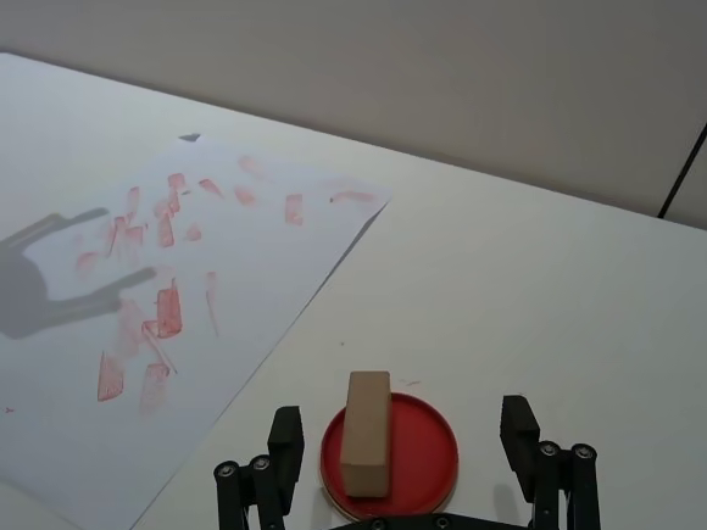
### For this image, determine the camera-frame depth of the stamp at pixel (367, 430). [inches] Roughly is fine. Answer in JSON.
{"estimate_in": 8}

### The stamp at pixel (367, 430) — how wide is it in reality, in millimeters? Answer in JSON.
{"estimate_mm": 21}

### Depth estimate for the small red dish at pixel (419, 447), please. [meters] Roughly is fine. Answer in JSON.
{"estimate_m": 0.24}

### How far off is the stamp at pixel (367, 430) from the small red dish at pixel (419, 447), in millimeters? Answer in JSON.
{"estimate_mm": 42}

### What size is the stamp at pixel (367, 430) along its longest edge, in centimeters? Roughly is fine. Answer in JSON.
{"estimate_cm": 6}

